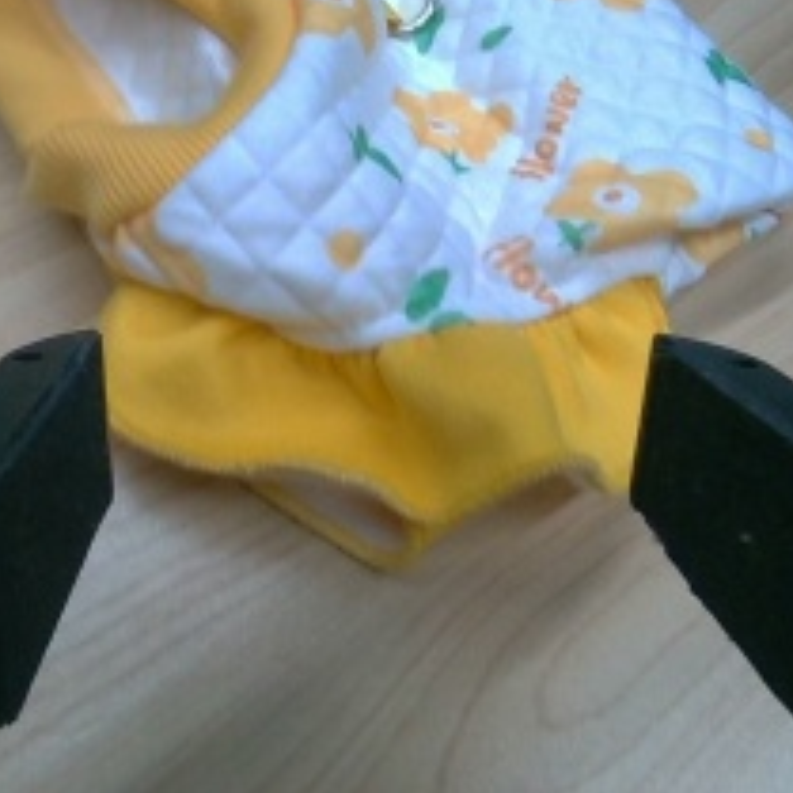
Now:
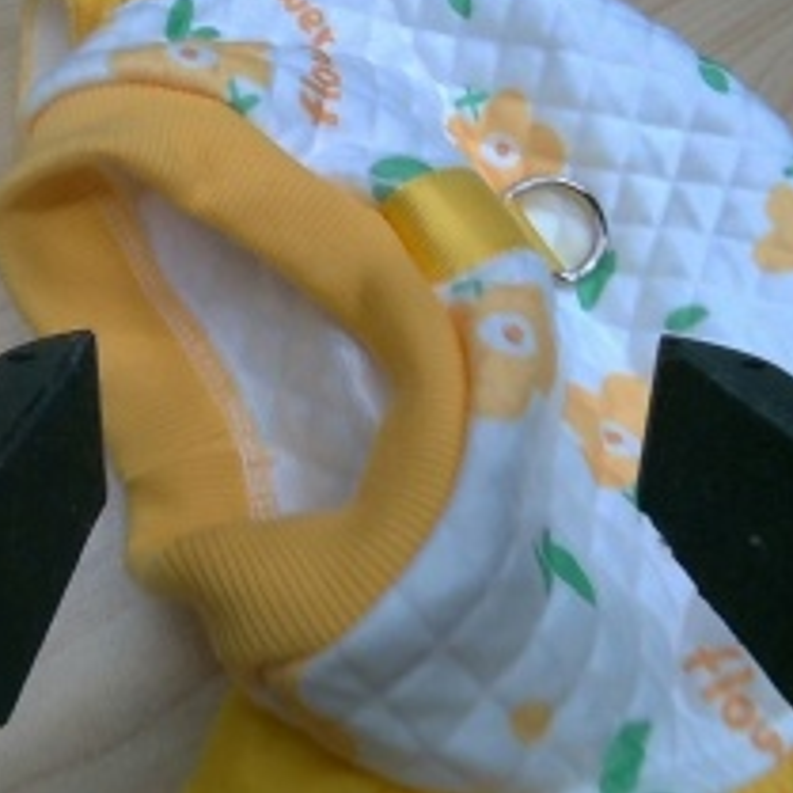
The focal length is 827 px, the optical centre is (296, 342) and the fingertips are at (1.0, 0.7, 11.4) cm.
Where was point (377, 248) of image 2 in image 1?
out of view
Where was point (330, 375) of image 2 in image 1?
[198, 66]
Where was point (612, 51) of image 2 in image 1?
out of view
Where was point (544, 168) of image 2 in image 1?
out of view
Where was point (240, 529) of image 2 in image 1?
[106, 126]
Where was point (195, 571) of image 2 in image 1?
[63, 147]
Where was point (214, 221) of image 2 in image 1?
out of view
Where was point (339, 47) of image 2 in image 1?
out of view
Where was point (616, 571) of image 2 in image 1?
[431, 190]
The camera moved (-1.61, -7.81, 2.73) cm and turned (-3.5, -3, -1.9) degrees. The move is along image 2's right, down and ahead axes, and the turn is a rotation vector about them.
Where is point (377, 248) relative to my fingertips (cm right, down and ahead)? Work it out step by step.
In image 1: out of view, so can't triangulate
Depth ≈ 14.3 cm
Right of the camera = (x − centre x) × depth ÷ focal length = (377 − 296) × 14.3 ÷ 827 = 1.4 cm
Down from the camera = (y − centre y) × depth ÷ focal length = (248 − 342) × 14.3 ÷ 827 = -1.6 cm
Offset = (right, down, depth) − fingertips = (1.4, -1.6, 14.3) − (1.0, 0.7, 11.4) = (0.4, -2.3, 2.9) cm
Between the fingers? no
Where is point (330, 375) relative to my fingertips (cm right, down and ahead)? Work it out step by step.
In image 1: (198, 66)
Lens distortion: small
Without the rotation = (198, 66) rotated by (3.5, 3, 1.9) degrees = (250, 8)
Disparity in y = 8 − 375 = -367 px
Pixels from centre = 8 − 342 = -334 px
Depth = (focal length × move down − pixels from centre × move ahead) ÷ disparity = (827 × (-7.81) − (-334) × 2.73) ÷ (-367) = (-6458.87 − (-911.82)) ÷ (-367) = -5547.05 ÷ (-367) = 15.1 cm
Right of the camera = (x − centre x) × depth ÷ focal length = (330 − 296) × 15.1 ÷ 827 = 0.6 cm
Down from the camera = (y − centre y) × depth ÷ focal length = (375 − 342) × 15.1 ÷ 827 = 0.6 cm
Offset = (right, down, depth) − fingertips = (0.6, 0.6, 15.1) − (1.0, 0.7, 11.4) = (-0.4, -0.1, 3.7) cm
Between the fingers? no
